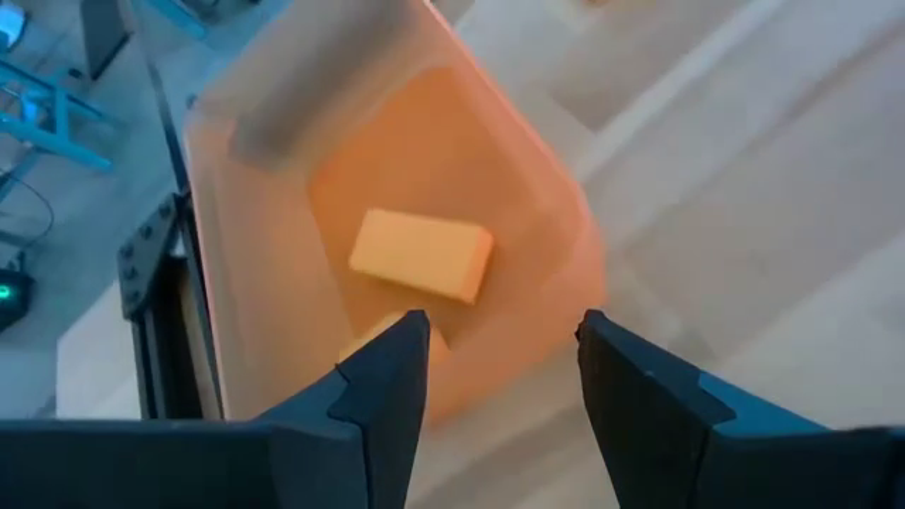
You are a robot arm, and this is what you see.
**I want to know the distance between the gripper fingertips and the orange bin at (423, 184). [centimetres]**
13.5

